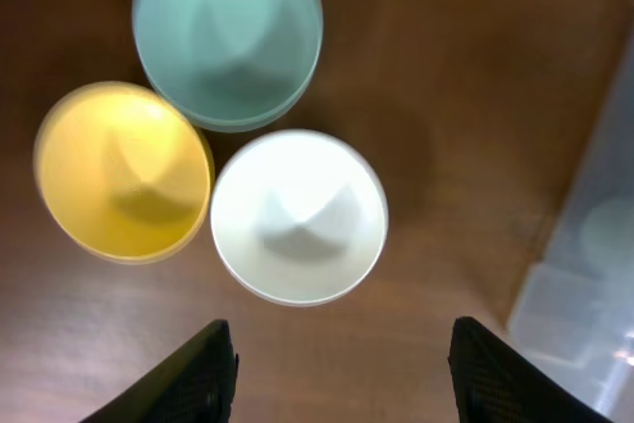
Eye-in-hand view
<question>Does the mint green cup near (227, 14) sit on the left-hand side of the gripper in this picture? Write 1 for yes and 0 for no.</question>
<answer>1</answer>
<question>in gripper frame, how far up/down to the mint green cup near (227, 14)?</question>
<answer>Shift 5.7 cm up.</answer>
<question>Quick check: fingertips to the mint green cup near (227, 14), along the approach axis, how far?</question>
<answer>25.2 cm along the approach axis.</answer>
